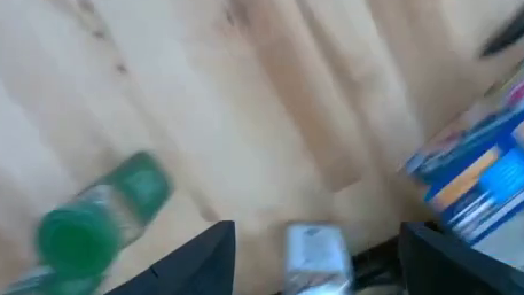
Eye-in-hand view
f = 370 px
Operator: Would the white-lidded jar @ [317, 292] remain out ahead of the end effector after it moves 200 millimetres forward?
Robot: Nope.
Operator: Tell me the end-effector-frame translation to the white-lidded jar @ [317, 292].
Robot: Right by 9 millimetres / down by 90 millimetres / forward by 88 millimetres.
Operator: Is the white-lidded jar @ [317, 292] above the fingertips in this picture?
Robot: Nope.
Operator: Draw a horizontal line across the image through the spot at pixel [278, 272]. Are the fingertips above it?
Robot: Yep.
